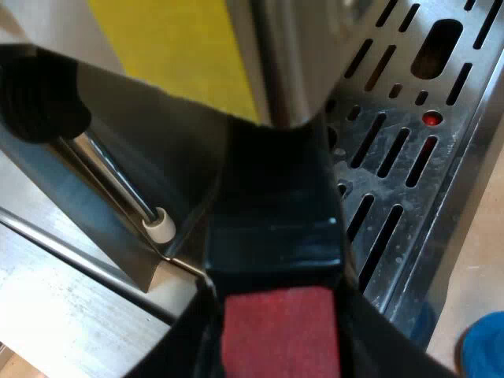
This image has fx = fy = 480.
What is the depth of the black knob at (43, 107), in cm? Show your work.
True size ≈ 2.7 cm
Edges: (28, 56), (53, 140)
Size in the image = √((53 - 28)² + (140 - 56)²) = 88 px
Depth = focal length · true size / size in the image = 480 · 2.7 / 88 = 14.7 cm
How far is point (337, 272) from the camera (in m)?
0.087
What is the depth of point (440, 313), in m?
0.267
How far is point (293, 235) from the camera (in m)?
0.086
